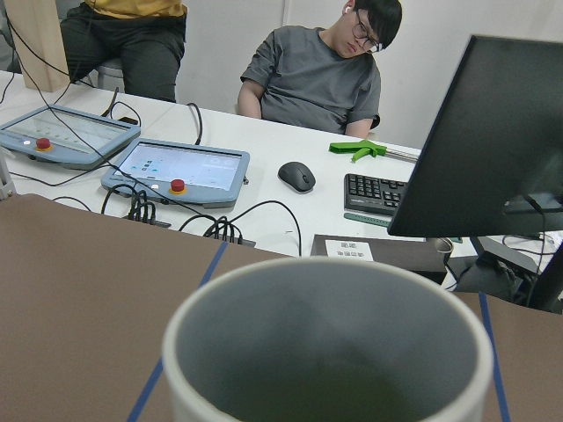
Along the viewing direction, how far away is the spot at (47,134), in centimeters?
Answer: Maybe 100.2 centimeters.
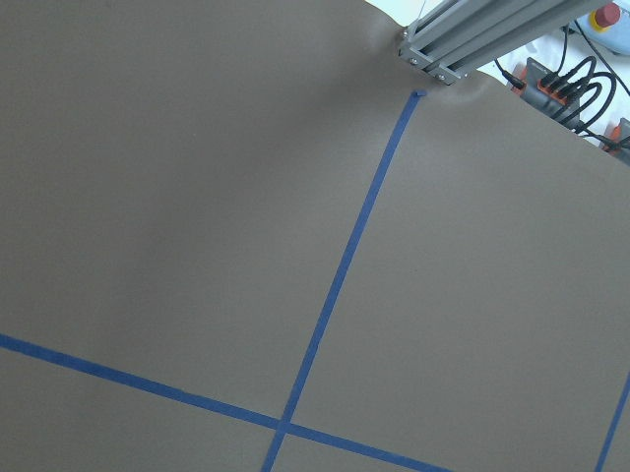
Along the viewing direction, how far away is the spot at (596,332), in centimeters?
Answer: Maybe 53.4 centimeters.
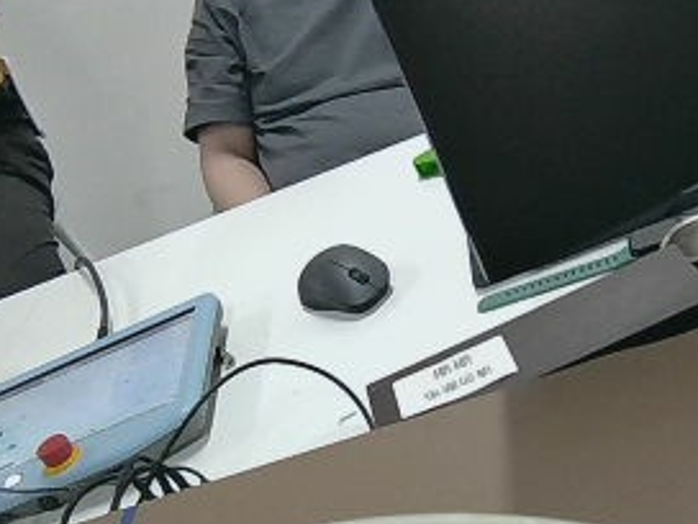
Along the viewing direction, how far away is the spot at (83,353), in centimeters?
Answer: Maybe 116.5 centimeters.
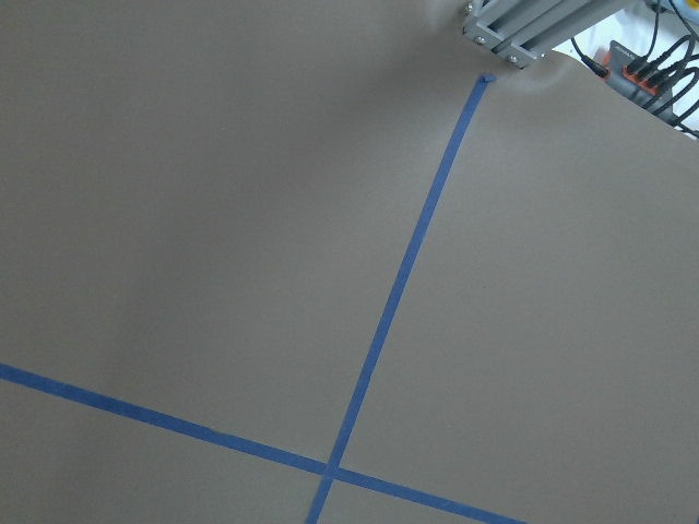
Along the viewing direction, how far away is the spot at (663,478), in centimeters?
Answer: Maybe 49.5 centimeters.
